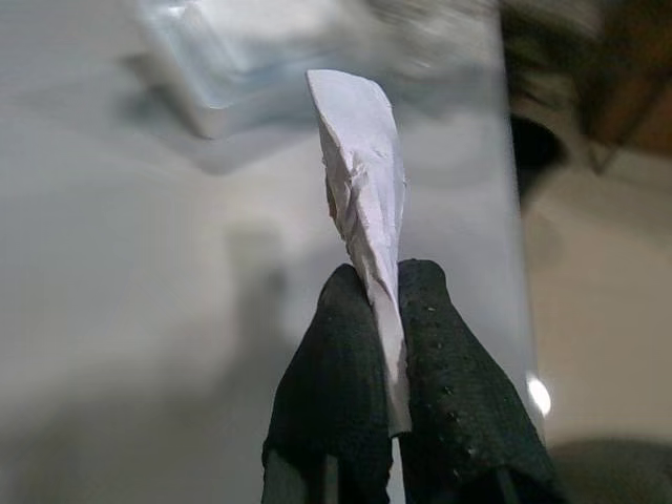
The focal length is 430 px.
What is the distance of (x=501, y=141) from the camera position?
0.283m

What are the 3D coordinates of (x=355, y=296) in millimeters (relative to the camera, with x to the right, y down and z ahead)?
(3, 8, 76)

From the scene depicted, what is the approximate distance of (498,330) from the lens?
197 millimetres

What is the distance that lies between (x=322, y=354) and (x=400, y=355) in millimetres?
12

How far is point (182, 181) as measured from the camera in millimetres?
224

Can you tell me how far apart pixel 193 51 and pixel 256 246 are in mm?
112

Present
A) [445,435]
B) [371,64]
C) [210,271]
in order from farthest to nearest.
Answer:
1. [371,64]
2. [210,271]
3. [445,435]

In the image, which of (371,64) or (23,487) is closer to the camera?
(23,487)

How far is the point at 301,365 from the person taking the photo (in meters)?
0.067

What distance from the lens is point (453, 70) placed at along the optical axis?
32.0 cm

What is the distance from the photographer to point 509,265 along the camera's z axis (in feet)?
0.724

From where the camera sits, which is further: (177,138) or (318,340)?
(177,138)

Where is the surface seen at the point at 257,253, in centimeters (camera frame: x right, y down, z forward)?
(-3.9, 0.0, 20.4)

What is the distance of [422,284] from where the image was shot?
7.8 cm

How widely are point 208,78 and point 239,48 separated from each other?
2.9cm

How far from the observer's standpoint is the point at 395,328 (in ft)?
0.231

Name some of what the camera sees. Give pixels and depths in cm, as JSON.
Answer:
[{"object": "strip", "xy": [363, 174], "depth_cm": 8.8}]

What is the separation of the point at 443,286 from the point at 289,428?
37 mm
